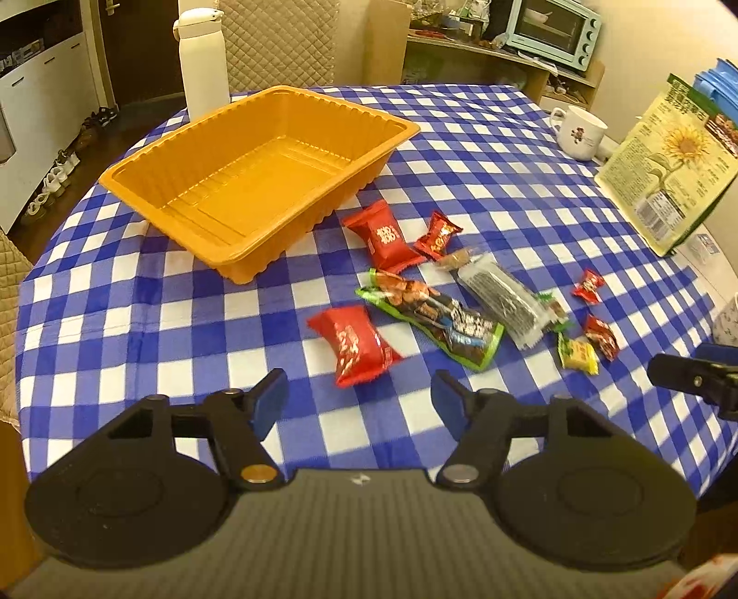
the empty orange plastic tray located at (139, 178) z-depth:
283 millimeters
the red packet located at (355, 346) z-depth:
210 millimeters
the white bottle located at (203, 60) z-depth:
360 millimeters
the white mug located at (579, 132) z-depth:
464 millimeters
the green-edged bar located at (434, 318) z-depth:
245 millimeters
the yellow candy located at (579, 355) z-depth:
241 millimeters
